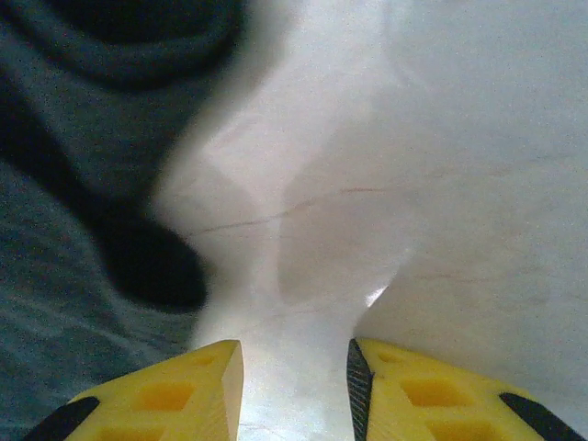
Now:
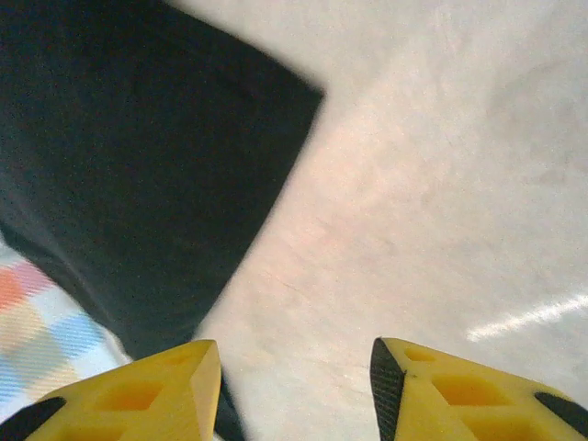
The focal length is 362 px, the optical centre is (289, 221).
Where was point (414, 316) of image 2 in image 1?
[269, 346]
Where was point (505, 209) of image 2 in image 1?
[456, 85]
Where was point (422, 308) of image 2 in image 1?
[279, 332]
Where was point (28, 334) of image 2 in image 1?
out of view
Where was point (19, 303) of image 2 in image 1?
out of view
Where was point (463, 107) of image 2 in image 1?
out of view
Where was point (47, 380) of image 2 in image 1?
out of view
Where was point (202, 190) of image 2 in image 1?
out of view
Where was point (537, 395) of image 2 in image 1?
on the gripper
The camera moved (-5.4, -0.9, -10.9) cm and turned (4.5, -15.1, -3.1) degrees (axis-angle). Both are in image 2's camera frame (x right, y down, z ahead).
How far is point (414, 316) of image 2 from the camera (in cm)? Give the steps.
Match in image 1: (269, 346)
Lens distortion: small
Without the rotation = (269, 346) rotated by (-4.5, 15.1, 3.1) degrees = (358, 383)
Parallax in y = 383 - 316 = 67 px
Pixels from centre = 383 - 221 = 162 px
Depth = (focal length · move down - pixels from centre · move ahead) / parallax = (362 · (-0.9) - 162 · (-10.9)) / 67 = (-325.8 - (-1765.8)) / 67 = 1440 / 67 = 21.5 cm
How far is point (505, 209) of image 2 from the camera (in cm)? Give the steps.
Match in image 1: (456, 85)
Lens distortion: small
Without the rotation = (456, 85) rotated by (-4.5, 15.1, 3.1) degrees = (592, 109)
Parallax in y = 109 - 209 = -100 px
Pixels from centre = 109 - 221 = -112 px
Depth = (focal length · move down - pixels from centre · move ahead) / parallax = (362 · (-0.9) - (-112) · (-10.9)) / (-100) = (-325.8 - 1220.8) / (-100) = -1546.6 / (-100) = 15.5 cm
